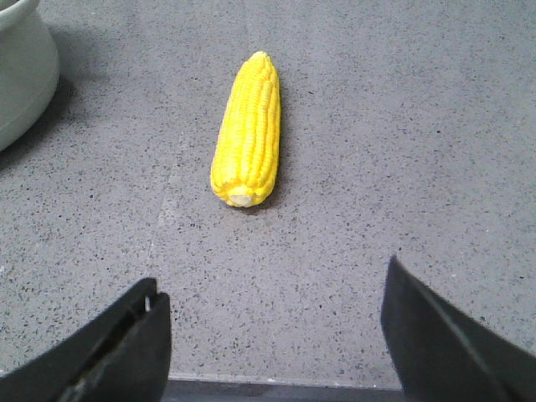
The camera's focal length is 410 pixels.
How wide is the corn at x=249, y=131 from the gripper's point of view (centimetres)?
5 centimetres.
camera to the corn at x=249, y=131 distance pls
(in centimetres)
32 centimetres.
